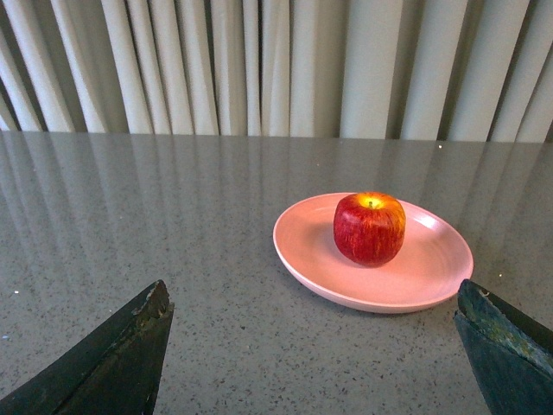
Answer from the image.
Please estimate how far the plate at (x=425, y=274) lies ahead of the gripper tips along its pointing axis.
Close to 18.3 cm.
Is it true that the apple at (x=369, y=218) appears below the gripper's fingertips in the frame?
No.
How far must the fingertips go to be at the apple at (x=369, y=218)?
About 22.3 cm from the apple at (x=369, y=218).
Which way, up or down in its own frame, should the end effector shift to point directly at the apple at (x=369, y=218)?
Move the gripper down.
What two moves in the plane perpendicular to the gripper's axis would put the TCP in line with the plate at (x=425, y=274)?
You'd move 13.7 cm right and 15.1 cm down.
